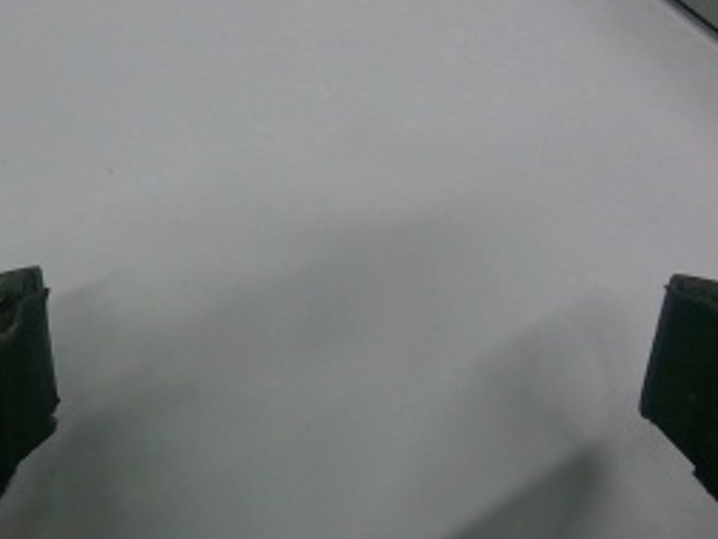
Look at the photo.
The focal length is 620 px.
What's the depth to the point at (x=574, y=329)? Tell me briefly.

About 0.119 meters from the camera.

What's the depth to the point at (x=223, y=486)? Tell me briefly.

About 0.096 meters from the camera.

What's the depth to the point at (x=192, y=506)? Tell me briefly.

About 0.094 meters from the camera.

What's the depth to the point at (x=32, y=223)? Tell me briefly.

About 0.115 meters from the camera.

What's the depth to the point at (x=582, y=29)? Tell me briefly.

About 0.164 meters from the camera.

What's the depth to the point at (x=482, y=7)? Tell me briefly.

About 0.164 meters from the camera.

